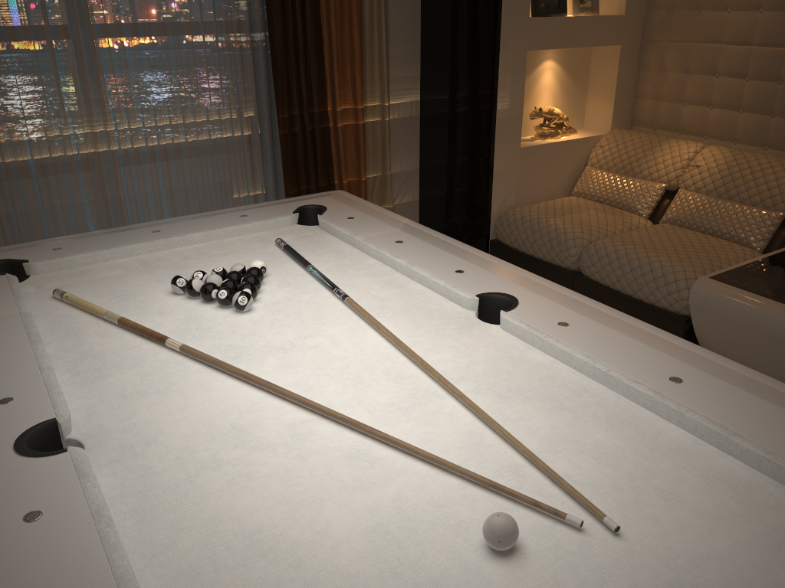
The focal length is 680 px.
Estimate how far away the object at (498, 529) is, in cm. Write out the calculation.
Edges: (500, 512), (500, 550)
Physical size: about 6.1 cm
Size in the image = 550 - 512 = 38 px
Depth = focal length * physical size / size in the image = 680 * 6.1 / 38 = 109.2 cm
